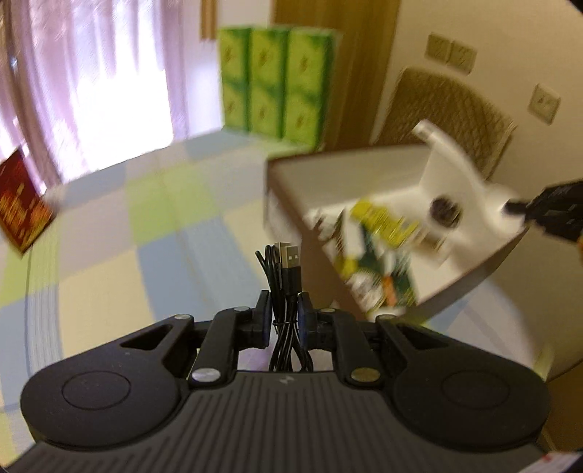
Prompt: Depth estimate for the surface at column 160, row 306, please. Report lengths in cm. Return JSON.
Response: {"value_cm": 30.8}

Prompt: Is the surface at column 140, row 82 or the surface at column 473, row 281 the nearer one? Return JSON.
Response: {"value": "surface at column 473, row 281"}

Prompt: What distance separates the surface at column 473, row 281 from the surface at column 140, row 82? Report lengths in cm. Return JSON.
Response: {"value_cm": 148.2}

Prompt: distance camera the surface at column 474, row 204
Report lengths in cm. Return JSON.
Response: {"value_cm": 39.9}

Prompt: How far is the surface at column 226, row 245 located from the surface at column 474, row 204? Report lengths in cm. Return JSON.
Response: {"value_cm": 42.9}

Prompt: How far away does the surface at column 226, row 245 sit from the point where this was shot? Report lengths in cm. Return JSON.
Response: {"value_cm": 38.7}

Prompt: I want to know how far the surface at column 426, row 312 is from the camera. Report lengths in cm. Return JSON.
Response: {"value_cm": 25.1}

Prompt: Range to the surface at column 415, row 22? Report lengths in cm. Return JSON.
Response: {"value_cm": 63.5}

